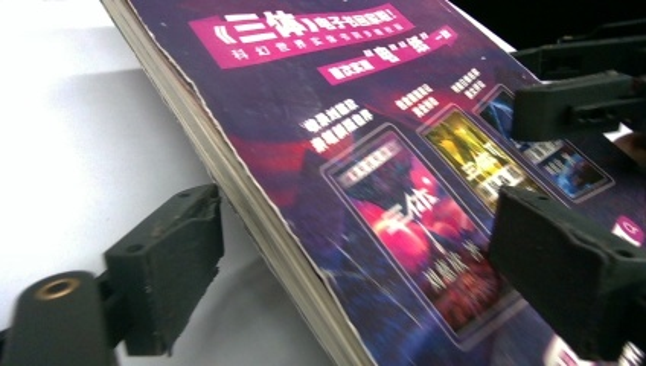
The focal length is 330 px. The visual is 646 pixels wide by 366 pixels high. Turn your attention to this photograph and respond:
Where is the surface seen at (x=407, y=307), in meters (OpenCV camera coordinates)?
(0.021, 0.031, 0.083)

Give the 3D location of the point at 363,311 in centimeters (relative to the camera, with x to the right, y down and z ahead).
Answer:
(0.9, 3.0, 7.9)

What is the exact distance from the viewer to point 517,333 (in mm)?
80

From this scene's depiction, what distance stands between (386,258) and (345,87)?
0.224 ft

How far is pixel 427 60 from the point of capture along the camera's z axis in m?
0.16

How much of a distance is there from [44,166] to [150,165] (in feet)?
0.11

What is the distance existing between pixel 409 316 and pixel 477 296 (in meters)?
0.02

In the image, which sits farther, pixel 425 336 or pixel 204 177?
pixel 204 177

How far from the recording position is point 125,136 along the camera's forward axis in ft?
0.44

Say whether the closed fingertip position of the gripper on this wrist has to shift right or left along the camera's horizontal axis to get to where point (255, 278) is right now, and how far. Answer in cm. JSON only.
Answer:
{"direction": "left", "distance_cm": 3.4}

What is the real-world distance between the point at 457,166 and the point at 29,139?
0.514 feet

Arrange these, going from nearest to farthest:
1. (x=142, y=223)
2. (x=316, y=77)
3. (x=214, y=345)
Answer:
1. (x=142, y=223)
2. (x=214, y=345)
3. (x=316, y=77)

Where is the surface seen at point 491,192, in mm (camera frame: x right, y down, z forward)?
(61, 3, 121)

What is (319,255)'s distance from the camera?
8.3 centimetres

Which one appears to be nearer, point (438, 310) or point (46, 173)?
point (438, 310)

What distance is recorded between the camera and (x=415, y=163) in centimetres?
11.6

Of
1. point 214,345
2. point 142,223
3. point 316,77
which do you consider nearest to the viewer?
point 142,223

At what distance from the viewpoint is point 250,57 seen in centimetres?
11.5

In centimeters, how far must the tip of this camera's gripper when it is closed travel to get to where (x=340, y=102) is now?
3.8

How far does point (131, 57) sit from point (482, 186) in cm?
17.0

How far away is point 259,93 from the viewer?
10.9cm

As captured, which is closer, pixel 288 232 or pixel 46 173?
pixel 288 232

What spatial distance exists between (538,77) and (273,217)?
19.2 cm

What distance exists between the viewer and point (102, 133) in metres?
0.13

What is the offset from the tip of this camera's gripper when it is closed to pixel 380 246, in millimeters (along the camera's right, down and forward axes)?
(6, 10, -23)

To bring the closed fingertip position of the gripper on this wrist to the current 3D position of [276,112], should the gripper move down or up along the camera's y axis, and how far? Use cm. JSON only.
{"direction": "up", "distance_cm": 3.1}

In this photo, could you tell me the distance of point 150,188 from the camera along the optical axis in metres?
0.12
